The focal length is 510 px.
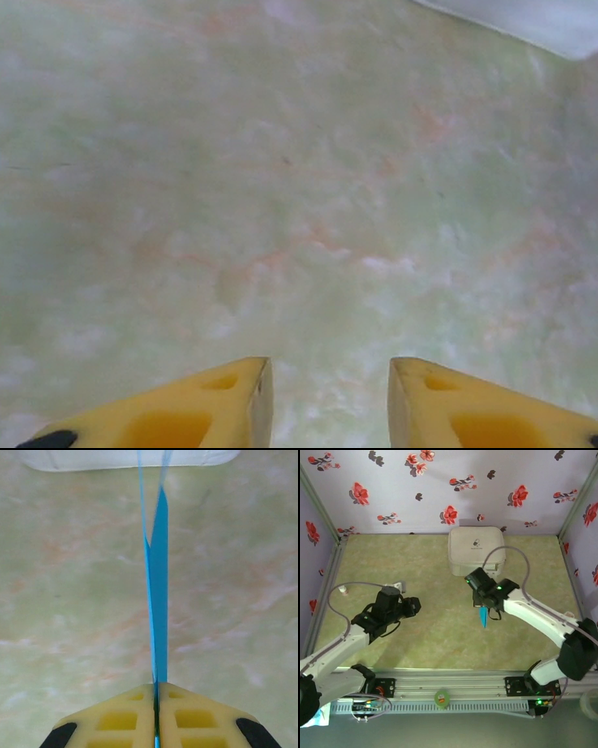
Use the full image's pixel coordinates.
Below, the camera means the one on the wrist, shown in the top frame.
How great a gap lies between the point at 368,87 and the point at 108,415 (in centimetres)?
26.1

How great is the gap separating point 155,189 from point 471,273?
0.639ft

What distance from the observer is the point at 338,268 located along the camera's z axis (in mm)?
266

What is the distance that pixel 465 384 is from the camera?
7.9 centimetres

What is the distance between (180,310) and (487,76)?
0.895 feet

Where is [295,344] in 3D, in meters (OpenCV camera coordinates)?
(-0.002, 0.056, 0.246)

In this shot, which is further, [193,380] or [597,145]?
[597,145]

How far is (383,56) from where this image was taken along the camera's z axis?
1.024 feet

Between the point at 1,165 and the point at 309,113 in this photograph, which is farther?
the point at 309,113

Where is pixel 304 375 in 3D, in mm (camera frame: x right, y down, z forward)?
(3, 71, 245)

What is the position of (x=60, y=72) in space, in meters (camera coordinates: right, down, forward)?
(-0.101, -0.064, 0.217)

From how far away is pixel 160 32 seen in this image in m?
0.24

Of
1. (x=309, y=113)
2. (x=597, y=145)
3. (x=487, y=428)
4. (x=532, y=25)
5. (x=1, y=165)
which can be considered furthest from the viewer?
(x=597, y=145)

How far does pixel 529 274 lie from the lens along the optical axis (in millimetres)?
338

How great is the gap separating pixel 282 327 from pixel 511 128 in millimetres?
232

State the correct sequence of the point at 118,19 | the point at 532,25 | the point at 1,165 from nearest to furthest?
1. the point at 1,165
2. the point at 118,19
3. the point at 532,25

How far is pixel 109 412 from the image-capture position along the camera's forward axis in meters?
0.07

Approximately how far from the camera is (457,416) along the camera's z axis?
0.07 metres

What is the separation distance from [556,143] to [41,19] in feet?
1.17

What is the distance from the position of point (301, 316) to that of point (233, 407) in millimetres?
178

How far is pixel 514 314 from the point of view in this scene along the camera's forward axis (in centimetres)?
32.3

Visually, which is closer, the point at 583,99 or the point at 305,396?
the point at 305,396

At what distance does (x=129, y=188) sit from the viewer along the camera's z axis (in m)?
0.22
